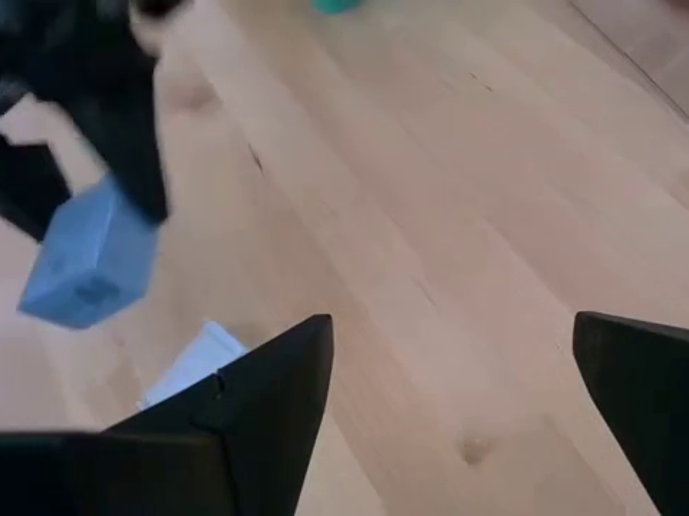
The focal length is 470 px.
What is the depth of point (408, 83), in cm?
34.8
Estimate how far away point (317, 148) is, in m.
0.34
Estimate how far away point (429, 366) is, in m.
0.26
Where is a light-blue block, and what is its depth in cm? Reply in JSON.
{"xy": [96, 255], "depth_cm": 19.8}
